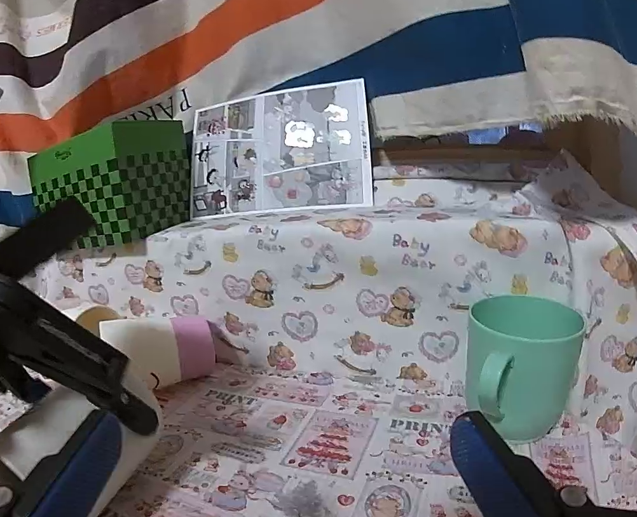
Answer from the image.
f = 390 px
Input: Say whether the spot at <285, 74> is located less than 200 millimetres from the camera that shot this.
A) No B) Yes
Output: A
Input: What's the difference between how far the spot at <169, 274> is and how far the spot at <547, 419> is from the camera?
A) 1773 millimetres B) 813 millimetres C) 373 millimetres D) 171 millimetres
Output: D
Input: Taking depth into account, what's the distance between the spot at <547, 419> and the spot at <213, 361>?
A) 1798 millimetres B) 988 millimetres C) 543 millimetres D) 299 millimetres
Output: D
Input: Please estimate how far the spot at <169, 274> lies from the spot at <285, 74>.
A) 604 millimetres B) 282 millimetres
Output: B
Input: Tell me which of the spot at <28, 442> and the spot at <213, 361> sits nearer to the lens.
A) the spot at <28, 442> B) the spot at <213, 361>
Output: A
